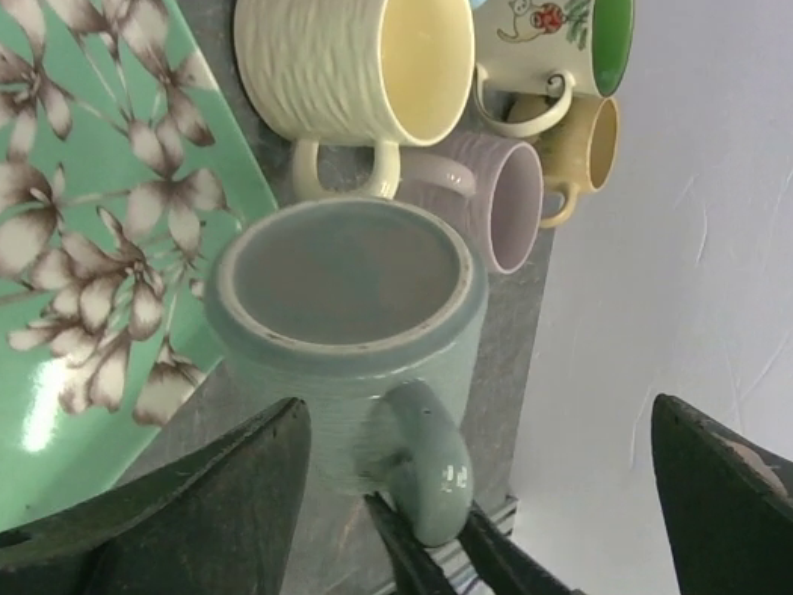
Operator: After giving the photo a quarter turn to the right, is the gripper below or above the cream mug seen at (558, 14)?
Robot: Above
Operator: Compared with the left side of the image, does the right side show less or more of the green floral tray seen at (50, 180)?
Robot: Less
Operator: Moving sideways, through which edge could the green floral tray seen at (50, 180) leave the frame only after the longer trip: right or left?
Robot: Right
